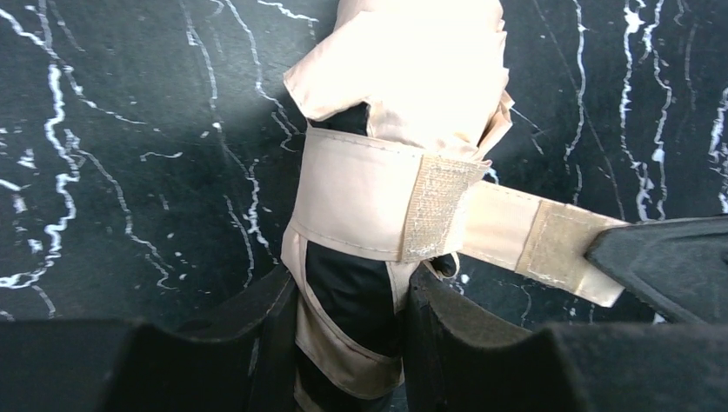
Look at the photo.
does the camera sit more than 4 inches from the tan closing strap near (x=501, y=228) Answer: Yes
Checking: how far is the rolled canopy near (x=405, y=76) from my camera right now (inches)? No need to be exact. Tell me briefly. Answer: The rolled canopy near (x=405, y=76) sits about 3 inches away.
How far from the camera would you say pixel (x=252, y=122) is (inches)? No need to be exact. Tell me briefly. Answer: Close to 5 inches.
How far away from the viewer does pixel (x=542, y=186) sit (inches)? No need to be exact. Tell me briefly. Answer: Its depth is about 7 inches.
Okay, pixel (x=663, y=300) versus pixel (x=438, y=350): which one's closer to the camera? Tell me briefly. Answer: Pixel (x=438, y=350) is closer to the camera.
